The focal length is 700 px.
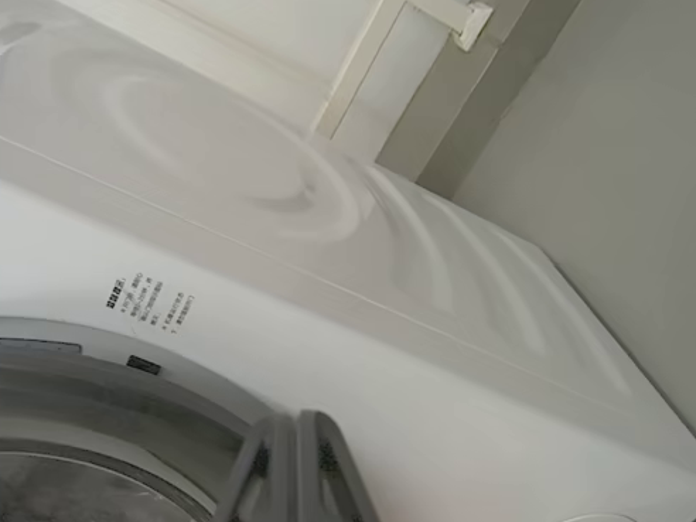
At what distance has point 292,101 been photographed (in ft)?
3.97

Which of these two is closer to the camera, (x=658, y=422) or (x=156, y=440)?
(x=156, y=440)

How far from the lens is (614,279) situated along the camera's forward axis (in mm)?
788

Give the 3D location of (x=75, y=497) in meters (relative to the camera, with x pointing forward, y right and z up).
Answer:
(0.467, -0.195, -0.170)

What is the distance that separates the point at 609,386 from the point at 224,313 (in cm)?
30.2

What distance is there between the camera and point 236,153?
0.54m

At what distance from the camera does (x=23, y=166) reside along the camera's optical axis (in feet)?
1.20

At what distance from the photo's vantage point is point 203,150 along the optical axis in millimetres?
508

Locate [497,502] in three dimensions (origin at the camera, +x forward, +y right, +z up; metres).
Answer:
(0.487, 0.104, -0.170)

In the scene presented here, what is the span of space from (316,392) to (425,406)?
0.07 m

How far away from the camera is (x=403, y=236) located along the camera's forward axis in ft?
1.87

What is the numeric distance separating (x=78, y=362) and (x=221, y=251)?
10.2 centimetres

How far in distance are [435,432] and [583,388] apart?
0.404 ft

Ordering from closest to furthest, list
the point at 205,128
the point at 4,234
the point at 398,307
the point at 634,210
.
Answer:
the point at 4,234, the point at 398,307, the point at 205,128, the point at 634,210

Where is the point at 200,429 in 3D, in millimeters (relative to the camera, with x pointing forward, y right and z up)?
(381, -84, -96)

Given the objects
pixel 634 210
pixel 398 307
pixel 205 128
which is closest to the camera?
pixel 398 307

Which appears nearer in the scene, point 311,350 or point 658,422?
point 311,350

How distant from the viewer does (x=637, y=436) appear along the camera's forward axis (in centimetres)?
49.3

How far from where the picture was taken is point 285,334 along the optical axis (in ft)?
1.33

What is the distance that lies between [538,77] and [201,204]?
76.8cm

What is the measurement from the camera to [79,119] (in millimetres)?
447

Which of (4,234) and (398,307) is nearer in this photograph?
(4,234)

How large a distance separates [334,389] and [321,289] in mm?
64
